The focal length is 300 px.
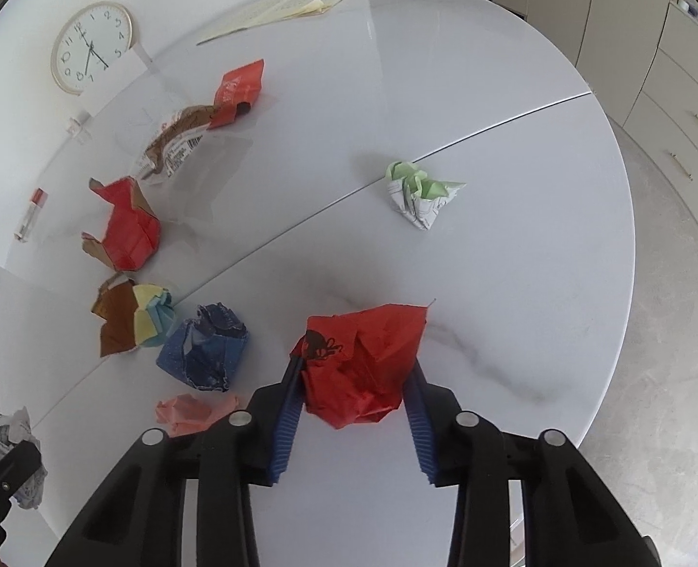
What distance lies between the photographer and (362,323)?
0.120m

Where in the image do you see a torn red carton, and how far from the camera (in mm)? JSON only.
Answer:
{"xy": [126, 226], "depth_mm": 209}

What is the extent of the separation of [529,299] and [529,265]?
2.0cm

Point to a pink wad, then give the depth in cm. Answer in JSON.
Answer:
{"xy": [189, 413], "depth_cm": 13.2}

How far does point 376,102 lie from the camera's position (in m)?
0.207

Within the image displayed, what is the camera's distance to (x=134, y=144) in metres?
0.292

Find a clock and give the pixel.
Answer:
[92,46]

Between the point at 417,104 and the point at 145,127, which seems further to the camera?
the point at 145,127

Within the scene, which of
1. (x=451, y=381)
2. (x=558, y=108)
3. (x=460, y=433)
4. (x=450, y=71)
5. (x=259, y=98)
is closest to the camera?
(x=460, y=433)

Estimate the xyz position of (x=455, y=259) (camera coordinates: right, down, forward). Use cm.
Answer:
(5.6, -1.3, 15.1)

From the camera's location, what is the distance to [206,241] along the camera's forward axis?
0.193 meters

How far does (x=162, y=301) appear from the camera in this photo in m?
0.155

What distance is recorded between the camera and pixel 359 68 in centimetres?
23.3

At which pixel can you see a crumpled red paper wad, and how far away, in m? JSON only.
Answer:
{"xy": [361, 362], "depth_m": 0.111}

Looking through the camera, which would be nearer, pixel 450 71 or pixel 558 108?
pixel 558 108

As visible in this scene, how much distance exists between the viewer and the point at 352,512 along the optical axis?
0.117 m

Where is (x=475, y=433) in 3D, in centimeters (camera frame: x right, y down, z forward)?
(3.5, 4.1, 6.9)

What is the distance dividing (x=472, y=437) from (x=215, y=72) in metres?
0.468

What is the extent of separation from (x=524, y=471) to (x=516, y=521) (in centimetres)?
8.5

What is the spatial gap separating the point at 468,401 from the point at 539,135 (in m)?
0.191

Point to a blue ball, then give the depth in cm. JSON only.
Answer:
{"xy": [203, 348], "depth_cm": 13.5}

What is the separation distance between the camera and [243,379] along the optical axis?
6.00 inches

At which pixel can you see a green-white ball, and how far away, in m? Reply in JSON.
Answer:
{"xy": [419, 194], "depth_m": 0.136}
